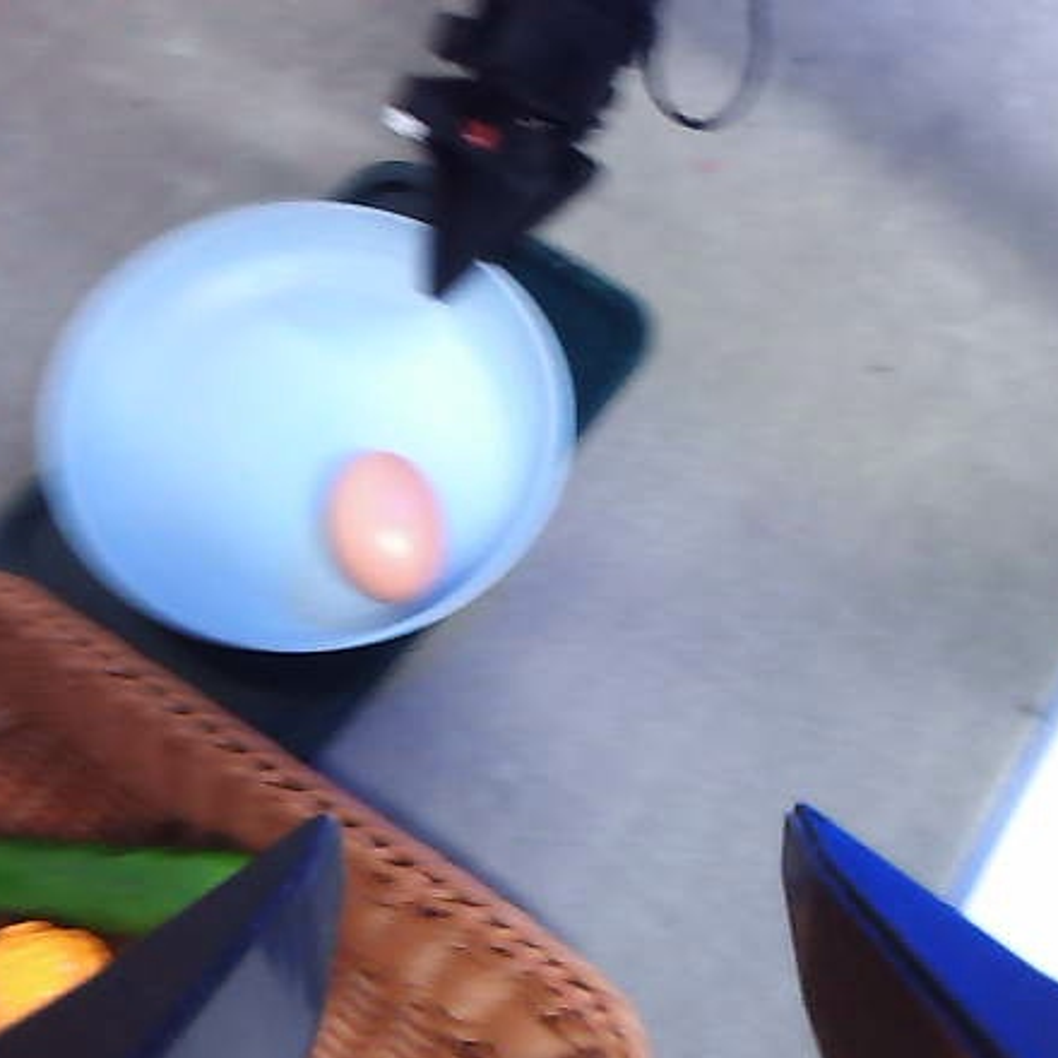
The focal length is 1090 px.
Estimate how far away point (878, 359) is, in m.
0.503
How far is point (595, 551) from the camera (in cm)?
45.8
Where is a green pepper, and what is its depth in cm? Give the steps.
Position in the image: (102, 888)
Edges: (6, 913), (13, 839)
Apparent size = √((13 - 6)² + (913 - 839)²) = 74 px
Actual size ≈ 2.4 cm
Distance from the camera = focal length · actual size / apparent size = 1090 · 2.4 / 74 = 35.4 cm
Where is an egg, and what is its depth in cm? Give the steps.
Position in the image: (385, 510)
Edges: (328, 527), (443, 527)
Apparent size = 443 - 328 = 115 px
Actual size ≈ 4.5 cm
Distance from the camera = focal length · actual size / apparent size = 1090 · 4.5 / 115 = 42.7 cm
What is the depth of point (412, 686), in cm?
43.1
